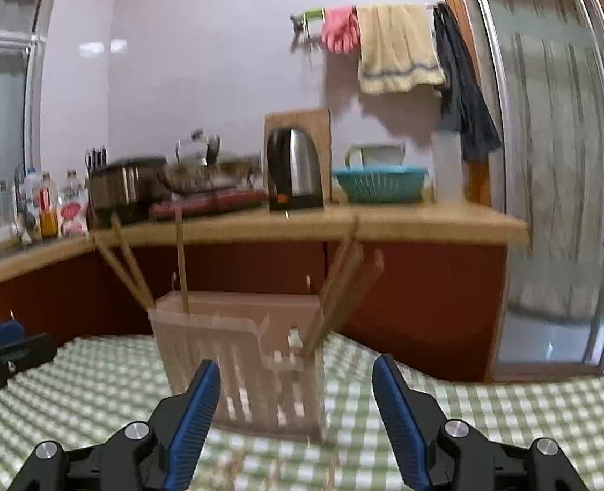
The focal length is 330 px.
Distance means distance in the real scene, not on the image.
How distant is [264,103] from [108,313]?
972mm

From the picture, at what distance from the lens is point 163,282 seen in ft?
2.73

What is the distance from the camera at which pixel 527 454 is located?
0.06 meters

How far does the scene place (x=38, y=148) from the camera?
1122mm

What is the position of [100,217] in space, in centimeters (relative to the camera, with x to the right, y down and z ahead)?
(-70.4, -11.7, 100.1)

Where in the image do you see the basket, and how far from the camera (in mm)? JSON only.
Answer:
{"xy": [270, 393], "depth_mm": 301}

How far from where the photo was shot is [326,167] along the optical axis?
115.1cm

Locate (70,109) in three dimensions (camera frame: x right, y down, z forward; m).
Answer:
(-1.151, -0.732, 1.252)

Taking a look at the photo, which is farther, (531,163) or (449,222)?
(531,163)

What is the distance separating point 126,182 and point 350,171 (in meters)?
0.73

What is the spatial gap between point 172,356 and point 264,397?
0.11 metres

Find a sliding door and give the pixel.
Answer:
(577, 180)

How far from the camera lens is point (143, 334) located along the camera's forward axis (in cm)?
90.2

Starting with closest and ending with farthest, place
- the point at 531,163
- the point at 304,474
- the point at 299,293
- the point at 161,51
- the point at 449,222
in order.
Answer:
the point at 304,474 → the point at 449,222 → the point at 299,293 → the point at 531,163 → the point at 161,51

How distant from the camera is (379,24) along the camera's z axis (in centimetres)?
94.8

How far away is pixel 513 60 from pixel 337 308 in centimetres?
156.2

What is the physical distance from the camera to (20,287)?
621 mm

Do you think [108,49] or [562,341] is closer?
[562,341]

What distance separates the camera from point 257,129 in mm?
1260
